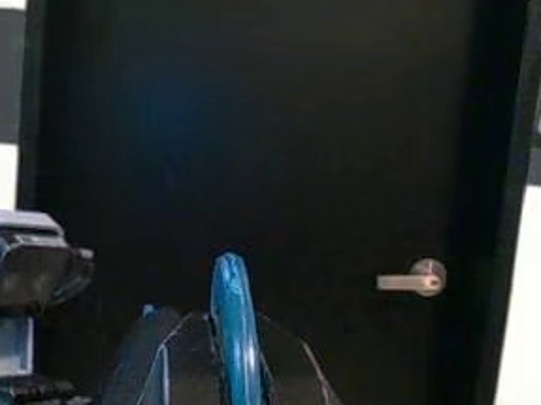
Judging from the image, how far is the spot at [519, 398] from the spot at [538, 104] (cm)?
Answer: 44.7 cm
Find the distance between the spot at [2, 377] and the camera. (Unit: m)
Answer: 0.365 m
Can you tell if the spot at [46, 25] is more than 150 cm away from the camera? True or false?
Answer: false
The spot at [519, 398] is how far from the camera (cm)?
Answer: 122.4 cm
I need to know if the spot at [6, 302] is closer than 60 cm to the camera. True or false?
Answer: true
